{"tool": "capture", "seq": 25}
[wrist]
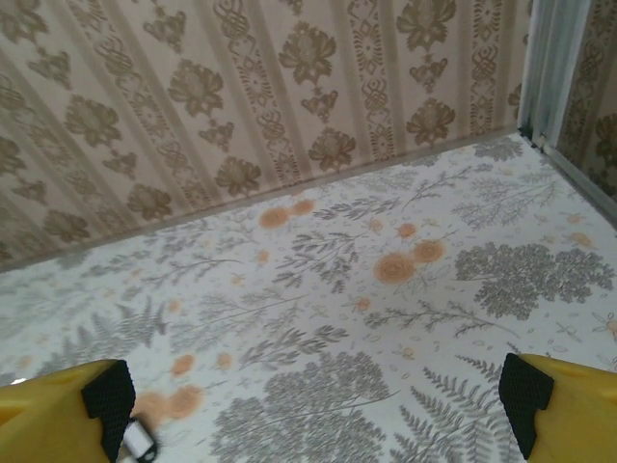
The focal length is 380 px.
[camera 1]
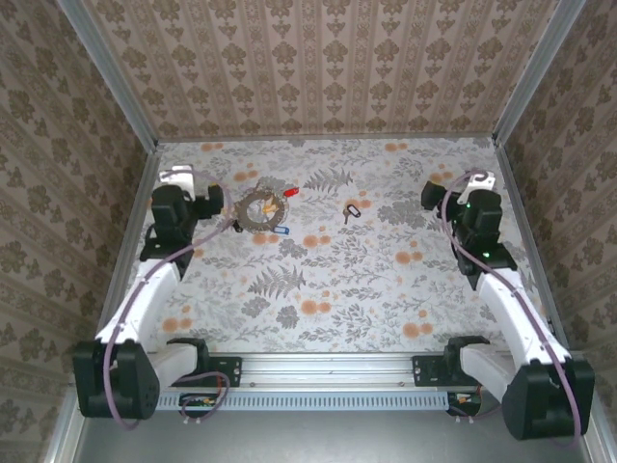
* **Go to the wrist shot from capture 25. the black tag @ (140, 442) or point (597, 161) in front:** the black tag @ (140, 442)
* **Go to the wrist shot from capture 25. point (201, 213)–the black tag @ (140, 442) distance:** 31.3 centimeters
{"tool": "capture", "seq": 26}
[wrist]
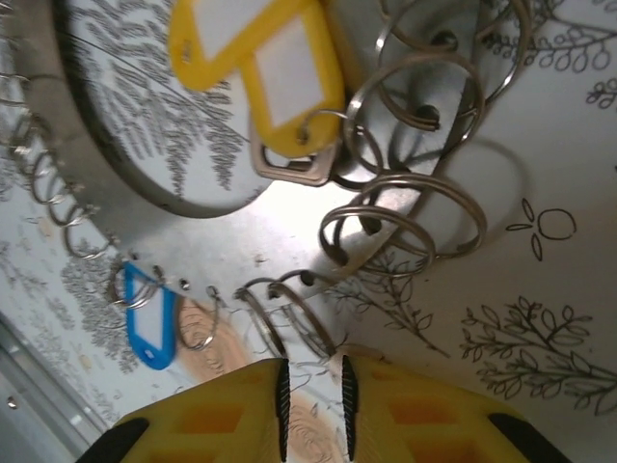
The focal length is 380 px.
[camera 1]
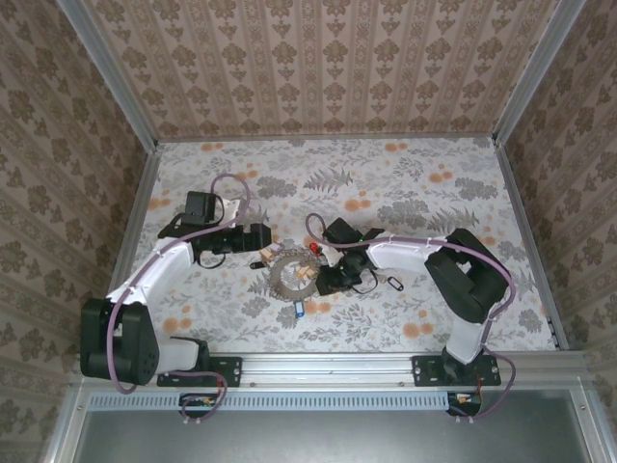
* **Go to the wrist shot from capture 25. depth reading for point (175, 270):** 47.6 centimeters
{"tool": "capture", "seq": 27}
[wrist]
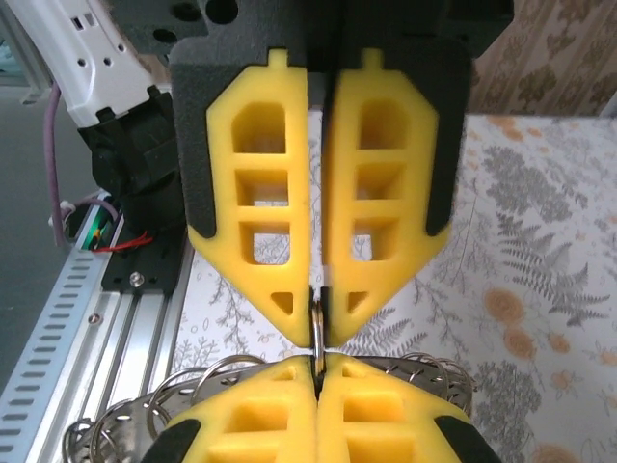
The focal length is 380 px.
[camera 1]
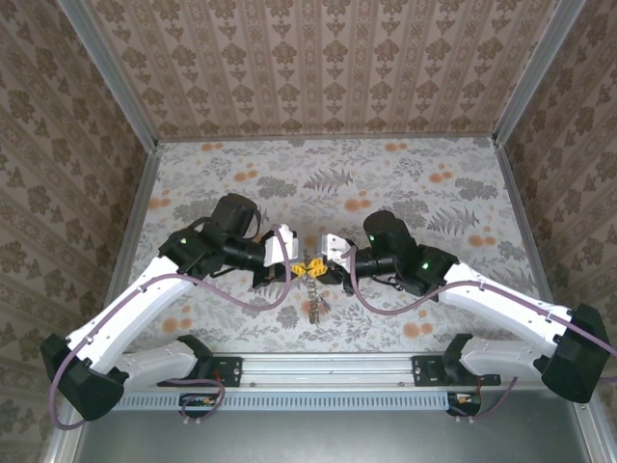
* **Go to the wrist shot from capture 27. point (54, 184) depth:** 31.0 centimeters
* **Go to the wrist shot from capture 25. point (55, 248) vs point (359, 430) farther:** point (55, 248)
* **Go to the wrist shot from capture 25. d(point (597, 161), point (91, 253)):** 68.3 centimeters
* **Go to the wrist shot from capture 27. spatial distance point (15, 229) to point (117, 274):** 14.9 centimeters
